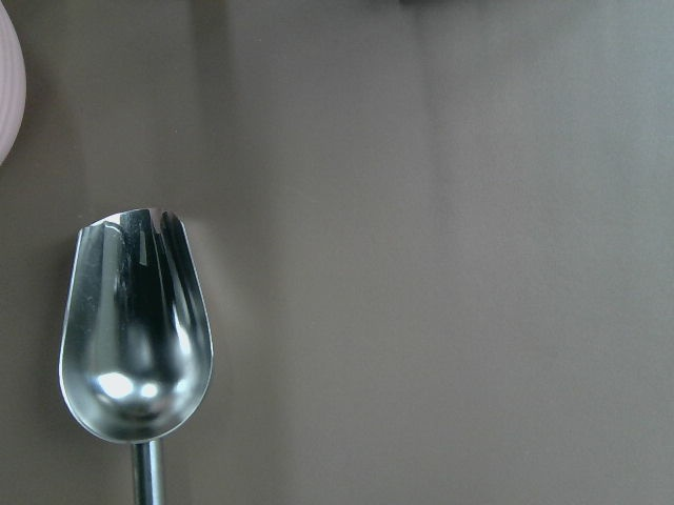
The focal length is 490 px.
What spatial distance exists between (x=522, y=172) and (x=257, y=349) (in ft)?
0.710

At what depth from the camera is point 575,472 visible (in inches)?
13.23

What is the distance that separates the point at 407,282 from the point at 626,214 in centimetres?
15.3

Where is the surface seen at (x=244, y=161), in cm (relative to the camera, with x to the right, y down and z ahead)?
(-6.3, -6.1, 32.9)

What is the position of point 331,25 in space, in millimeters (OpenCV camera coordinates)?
(-5, -150, 323)

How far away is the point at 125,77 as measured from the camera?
328mm

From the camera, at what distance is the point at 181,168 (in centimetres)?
33.1

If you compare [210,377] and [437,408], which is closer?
[210,377]

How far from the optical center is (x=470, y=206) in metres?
0.327

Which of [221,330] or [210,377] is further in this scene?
[221,330]

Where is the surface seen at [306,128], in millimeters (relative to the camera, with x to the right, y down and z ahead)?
(-21, -82, 327)

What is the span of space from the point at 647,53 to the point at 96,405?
0.420 m

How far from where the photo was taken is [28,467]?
1.140ft

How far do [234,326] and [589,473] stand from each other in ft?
0.872

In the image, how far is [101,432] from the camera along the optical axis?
301mm

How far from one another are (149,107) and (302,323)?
0.589ft

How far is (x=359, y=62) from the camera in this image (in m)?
0.324

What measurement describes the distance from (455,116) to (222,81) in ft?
0.516

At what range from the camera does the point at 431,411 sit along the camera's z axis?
0.336 metres

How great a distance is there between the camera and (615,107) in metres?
0.321
